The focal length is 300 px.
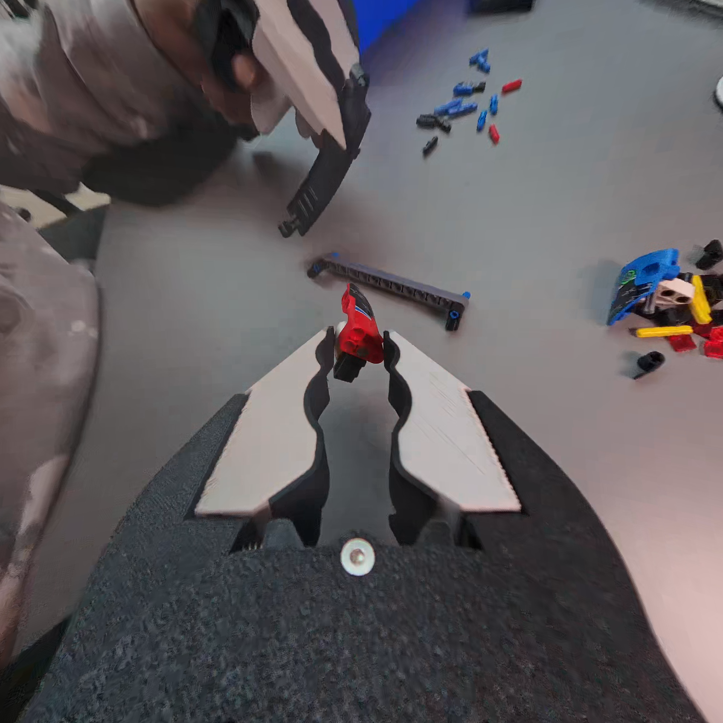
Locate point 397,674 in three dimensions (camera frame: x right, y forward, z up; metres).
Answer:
(0.005, 0.040, -0.041)

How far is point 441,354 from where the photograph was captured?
7.06 inches

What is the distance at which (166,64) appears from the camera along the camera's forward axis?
0.229 metres

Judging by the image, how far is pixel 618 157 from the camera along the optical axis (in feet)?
0.674

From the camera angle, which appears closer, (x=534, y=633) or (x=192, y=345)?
(x=534, y=633)

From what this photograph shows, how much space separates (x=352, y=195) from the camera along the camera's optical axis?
0.241 m

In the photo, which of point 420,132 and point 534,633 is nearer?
point 534,633

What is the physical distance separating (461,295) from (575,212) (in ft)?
0.328

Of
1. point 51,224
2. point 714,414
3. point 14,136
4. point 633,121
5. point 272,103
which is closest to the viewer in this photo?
point 714,414

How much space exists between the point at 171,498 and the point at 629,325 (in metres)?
0.217

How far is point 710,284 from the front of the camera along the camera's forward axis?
6.36 inches

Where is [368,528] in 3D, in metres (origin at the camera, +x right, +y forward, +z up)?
(0.004, 0.153, -0.084)

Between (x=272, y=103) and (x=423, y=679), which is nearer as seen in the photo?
(x=423, y=679)

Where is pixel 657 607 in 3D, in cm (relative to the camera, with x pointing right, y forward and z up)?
(12.0, 12.3, -10.0)

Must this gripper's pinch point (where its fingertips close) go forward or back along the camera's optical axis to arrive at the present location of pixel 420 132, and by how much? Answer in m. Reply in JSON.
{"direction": "forward", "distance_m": 0.100}

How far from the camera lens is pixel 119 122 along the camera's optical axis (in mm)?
262

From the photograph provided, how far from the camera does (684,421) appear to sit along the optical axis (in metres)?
0.144

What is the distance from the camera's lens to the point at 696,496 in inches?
5.25

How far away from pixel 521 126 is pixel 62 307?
370 millimetres

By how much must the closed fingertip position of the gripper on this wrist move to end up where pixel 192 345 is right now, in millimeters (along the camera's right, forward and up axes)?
(-120, 63, -3)

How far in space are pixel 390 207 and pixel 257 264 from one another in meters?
0.111

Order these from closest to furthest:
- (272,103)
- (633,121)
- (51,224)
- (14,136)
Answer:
(272,103), (633,121), (14,136), (51,224)

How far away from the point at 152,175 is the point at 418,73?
0.263 metres

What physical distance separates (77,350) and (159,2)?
23.5cm

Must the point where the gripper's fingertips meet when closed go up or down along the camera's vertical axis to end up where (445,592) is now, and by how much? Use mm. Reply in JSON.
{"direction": "down", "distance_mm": 51}

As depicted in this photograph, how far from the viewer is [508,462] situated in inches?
2.87

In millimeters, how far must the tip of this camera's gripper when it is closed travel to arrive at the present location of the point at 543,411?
103
